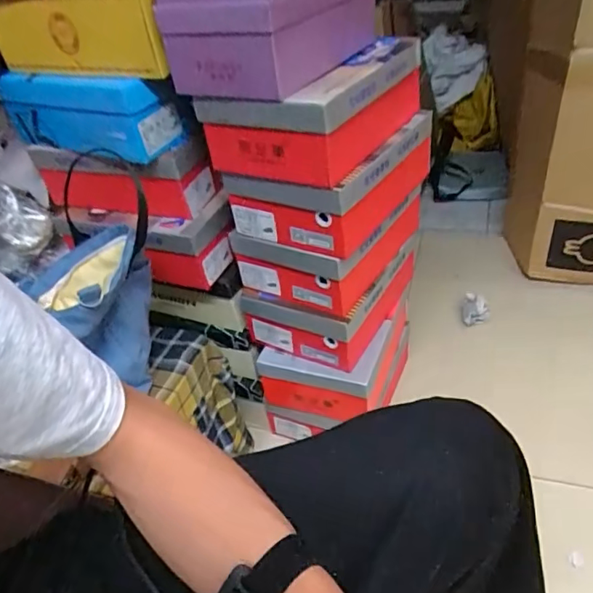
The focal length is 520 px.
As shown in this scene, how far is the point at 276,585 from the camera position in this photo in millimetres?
280

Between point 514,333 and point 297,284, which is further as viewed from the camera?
point 514,333

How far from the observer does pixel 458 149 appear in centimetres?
186.7

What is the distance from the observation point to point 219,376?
2.855 feet

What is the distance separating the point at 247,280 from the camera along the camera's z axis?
89.8 cm

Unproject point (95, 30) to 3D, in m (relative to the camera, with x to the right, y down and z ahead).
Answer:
(-0.275, -0.364, 0.718)

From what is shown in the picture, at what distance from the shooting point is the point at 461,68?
1560 mm

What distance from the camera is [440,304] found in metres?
1.337

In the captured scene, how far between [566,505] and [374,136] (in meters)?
0.666

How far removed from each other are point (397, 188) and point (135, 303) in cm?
44.0

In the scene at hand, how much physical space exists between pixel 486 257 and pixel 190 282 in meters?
0.795

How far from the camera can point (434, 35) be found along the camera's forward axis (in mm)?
1643

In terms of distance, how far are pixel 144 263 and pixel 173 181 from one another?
0.448ft

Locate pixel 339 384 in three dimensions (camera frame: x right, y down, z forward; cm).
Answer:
(7.3, 14.7, 88.1)

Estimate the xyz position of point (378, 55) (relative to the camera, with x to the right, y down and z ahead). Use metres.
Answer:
(0.114, -0.332, 0.721)

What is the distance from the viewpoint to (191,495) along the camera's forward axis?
319 mm

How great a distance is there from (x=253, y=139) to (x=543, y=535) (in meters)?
0.729

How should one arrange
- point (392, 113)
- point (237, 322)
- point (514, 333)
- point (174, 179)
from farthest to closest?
point (514, 333) → point (237, 322) → point (174, 179) → point (392, 113)

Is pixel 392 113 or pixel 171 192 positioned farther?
pixel 171 192

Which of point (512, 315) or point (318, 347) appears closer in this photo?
point (318, 347)

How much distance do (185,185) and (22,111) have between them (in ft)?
1.050

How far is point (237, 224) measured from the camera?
83.6cm

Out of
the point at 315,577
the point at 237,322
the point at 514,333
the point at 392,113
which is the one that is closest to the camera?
the point at 315,577
